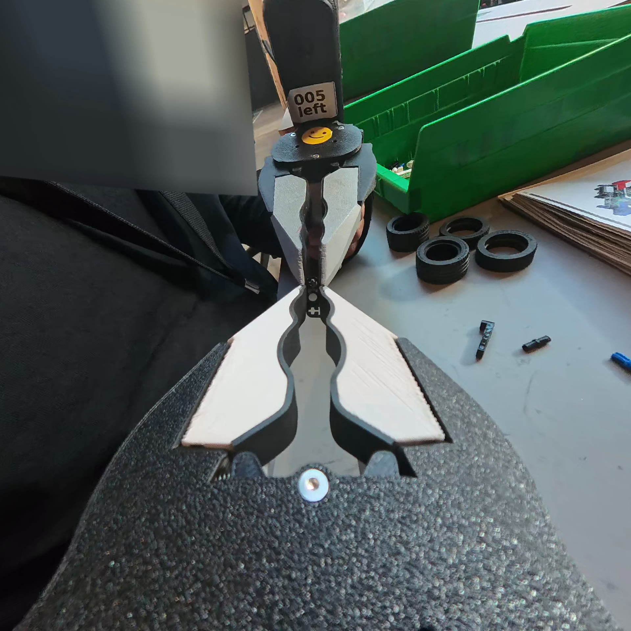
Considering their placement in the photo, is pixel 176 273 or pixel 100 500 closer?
pixel 100 500

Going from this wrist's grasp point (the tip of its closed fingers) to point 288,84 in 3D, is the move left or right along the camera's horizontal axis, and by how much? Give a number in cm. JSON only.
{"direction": "left", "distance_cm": 1.9}

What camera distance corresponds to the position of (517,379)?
165 mm

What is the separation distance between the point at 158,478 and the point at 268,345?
0.047 metres

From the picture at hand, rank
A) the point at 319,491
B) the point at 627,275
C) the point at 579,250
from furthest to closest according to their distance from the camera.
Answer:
the point at 579,250 → the point at 627,275 → the point at 319,491

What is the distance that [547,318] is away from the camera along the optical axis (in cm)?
18.6

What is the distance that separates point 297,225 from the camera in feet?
0.582

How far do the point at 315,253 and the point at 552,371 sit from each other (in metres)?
0.197

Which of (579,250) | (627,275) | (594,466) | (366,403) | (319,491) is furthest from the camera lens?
(579,250)

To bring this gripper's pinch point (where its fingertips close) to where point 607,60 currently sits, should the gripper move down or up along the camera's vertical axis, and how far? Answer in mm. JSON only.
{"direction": "up", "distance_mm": 200}

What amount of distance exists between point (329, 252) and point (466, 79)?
0.420 m

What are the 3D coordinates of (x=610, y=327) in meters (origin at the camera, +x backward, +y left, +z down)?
(-0.169, -0.189, 0.008)

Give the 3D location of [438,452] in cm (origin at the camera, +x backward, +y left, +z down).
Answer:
(-6.2, -2.9, 3.2)

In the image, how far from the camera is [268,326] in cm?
10.2

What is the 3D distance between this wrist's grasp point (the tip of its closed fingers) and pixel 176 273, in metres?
0.115

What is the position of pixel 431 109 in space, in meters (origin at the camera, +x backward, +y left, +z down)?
(-0.391, -0.170, -0.304)

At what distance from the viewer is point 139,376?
0.507 feet

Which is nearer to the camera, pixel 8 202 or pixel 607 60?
pixel 8 202

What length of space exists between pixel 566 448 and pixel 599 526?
1.25 inches

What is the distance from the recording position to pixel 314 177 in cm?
21.6

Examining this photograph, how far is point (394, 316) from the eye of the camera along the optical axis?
22.9 centimetres

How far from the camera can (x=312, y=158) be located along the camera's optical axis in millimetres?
204

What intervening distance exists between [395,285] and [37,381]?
25.1 centimetres

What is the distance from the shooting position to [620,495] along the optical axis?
120mm

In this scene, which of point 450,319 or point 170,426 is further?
point 450,319

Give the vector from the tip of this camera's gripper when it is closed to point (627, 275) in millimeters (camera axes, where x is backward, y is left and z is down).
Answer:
(-36, -223, -14)

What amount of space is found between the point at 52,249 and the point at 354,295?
0.215m
